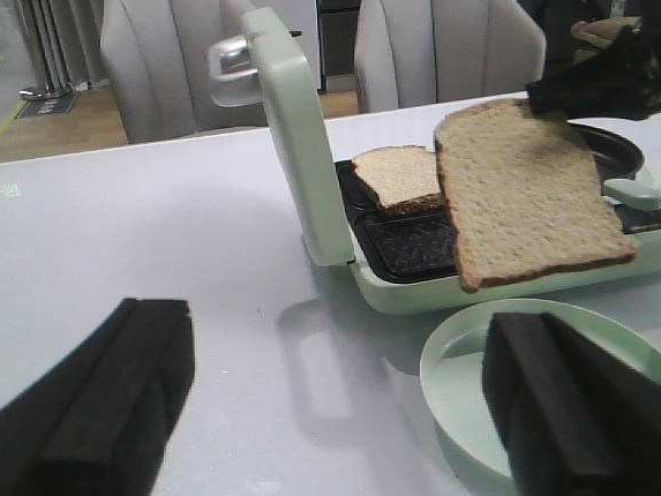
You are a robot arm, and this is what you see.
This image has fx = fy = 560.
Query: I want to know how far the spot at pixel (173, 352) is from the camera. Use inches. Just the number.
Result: 3.8
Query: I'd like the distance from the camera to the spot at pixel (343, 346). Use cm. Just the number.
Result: 48.2
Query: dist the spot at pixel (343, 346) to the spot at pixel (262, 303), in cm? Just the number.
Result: 9.8
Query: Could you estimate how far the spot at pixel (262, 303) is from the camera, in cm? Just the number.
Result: 53.8
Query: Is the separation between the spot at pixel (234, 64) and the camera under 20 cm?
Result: no
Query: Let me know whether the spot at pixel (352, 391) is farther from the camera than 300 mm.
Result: yes
